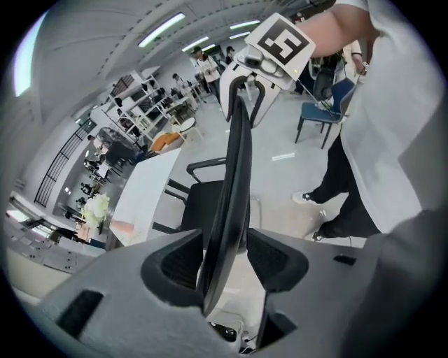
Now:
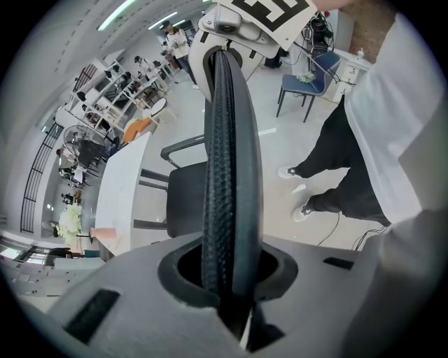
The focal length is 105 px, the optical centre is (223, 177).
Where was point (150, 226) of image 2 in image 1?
[165, 230]
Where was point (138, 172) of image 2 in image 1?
[165, 181]
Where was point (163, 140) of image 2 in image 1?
[189, 155]
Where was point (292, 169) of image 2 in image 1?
[307, 194]
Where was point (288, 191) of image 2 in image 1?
[301, 217]
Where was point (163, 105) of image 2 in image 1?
[192, 124]
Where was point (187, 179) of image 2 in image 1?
[207, 193]
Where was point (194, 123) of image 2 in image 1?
[217, 144]
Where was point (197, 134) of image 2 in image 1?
[221, 156]
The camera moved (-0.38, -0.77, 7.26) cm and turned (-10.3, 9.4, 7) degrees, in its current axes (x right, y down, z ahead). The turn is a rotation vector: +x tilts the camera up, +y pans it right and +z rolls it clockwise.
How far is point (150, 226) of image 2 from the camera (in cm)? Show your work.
In image 1: (165, 230)
Lens distortion: too large to triangulate
Depth ≈ 57.8 cm
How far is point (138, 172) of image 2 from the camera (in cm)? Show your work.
In image 1: (165, 181)
Lens distortion: too large to triangulate
Depth ≈ 43.3 cm
